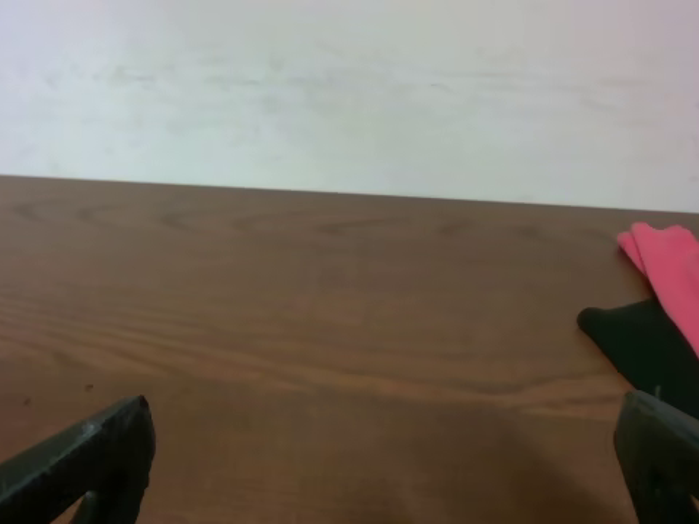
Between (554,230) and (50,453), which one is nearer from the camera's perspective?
(50,453)

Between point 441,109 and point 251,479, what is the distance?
437 millimetres

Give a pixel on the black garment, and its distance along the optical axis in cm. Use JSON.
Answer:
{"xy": [654, 357], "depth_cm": 33.6}

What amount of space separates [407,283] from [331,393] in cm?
15.0

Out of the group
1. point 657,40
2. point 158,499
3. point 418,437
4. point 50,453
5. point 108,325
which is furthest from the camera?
point 657,40

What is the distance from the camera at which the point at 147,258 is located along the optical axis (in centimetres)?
49.6

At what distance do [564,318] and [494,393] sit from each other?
0.375 ft

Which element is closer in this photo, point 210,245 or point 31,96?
point 210,245

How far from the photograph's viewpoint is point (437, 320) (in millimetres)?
392

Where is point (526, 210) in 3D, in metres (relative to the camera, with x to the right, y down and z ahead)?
(0.219, -0.064, 0.570)

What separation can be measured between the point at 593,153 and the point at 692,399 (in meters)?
0.33

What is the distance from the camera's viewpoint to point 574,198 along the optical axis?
22.21 inches

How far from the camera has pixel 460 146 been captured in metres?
0.56

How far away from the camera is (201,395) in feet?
1.09

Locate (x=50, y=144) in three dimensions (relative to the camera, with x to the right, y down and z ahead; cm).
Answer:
(-41.3, -16.3, 67.7)

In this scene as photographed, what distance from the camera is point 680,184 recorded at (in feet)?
1.74

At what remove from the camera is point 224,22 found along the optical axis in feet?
1.79

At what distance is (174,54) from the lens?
1.892 feet
